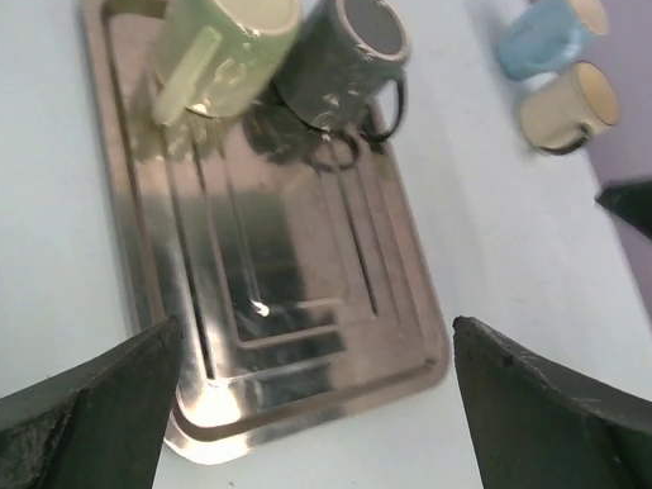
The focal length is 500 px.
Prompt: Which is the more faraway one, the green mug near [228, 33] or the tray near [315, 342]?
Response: tray

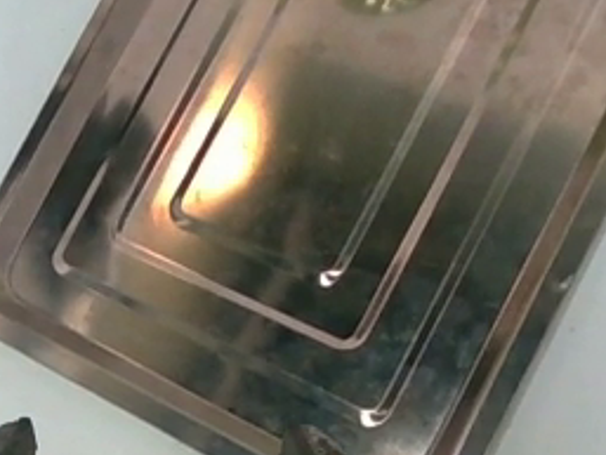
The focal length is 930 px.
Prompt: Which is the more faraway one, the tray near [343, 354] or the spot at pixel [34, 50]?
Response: spot at pixel [34, 50]

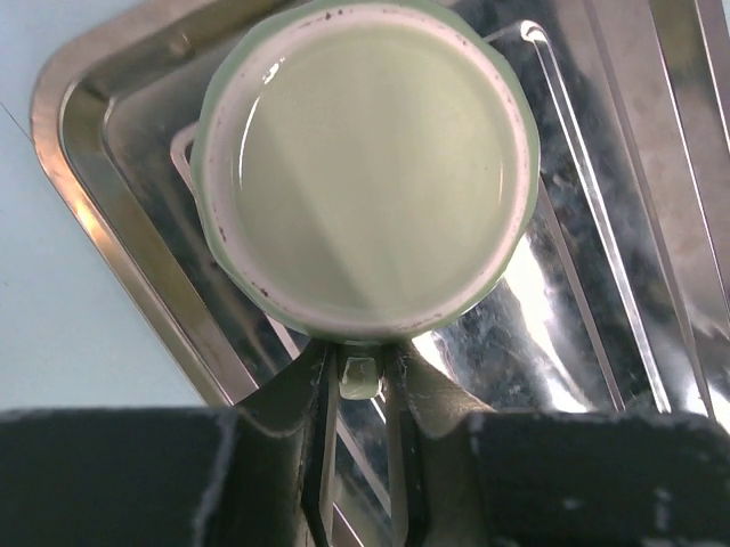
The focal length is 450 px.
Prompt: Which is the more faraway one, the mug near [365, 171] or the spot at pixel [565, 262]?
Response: spot at pixel [565, 262]

